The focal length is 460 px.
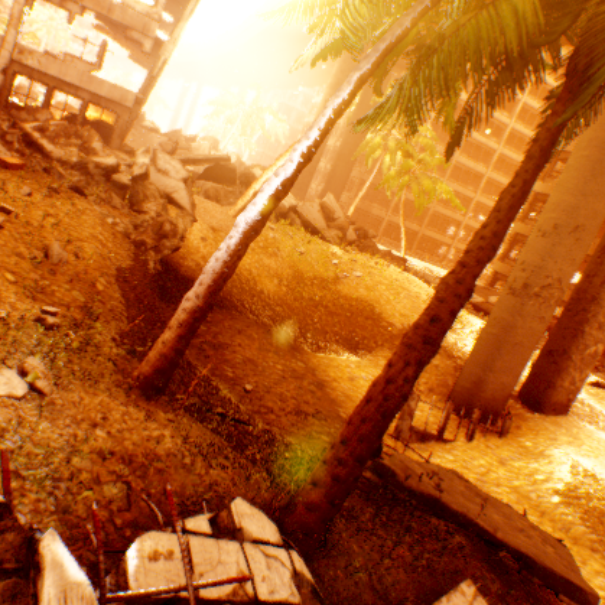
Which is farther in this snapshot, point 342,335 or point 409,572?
point 342,335

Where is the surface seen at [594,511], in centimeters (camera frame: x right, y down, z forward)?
(677, 481, 1182)

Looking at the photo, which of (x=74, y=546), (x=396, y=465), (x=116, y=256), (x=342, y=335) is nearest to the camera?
(x=74, y=546)

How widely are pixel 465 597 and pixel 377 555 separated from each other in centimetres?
104

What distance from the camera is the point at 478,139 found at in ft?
173

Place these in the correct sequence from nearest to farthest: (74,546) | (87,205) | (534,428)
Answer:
(74,546) → (87,205) → (534,428)

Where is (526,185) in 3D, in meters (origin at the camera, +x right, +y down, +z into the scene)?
(3.09, -1.66, 6.51)

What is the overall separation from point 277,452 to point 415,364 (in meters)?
3.83

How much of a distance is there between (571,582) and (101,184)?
13.2 meters

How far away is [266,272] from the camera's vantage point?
17781mm

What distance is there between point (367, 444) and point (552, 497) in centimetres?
938

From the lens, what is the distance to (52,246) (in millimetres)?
8411

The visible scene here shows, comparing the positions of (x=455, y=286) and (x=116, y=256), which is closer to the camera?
(x=455, y=286)

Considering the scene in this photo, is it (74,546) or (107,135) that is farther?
(107,135)

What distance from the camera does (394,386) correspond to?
17.8ft

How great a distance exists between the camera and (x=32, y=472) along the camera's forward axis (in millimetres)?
4110

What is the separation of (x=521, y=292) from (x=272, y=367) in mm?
8218

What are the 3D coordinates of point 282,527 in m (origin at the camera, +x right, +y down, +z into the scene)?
(-0.25, 2.48, 5.41)

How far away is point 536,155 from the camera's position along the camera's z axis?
6.58 meters

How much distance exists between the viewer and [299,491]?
5.59 m

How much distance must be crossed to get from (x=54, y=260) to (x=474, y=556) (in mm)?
8639

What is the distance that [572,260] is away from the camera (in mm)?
14792

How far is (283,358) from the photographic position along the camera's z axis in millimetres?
14103
